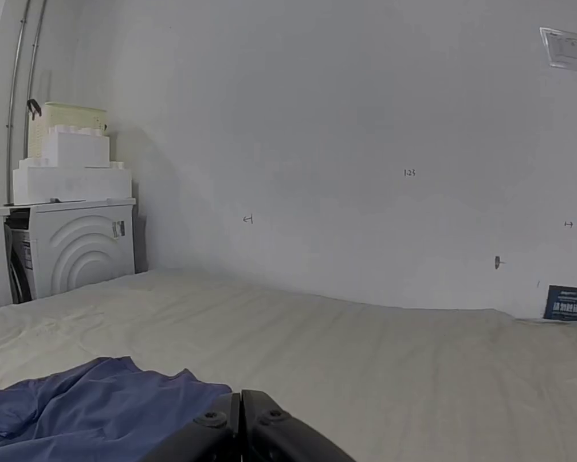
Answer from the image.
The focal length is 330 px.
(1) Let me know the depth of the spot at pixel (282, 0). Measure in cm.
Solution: 119.8 centimeters.
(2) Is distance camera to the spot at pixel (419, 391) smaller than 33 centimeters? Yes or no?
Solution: No.
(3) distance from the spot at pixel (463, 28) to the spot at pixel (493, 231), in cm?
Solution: 73.2 centimeters.
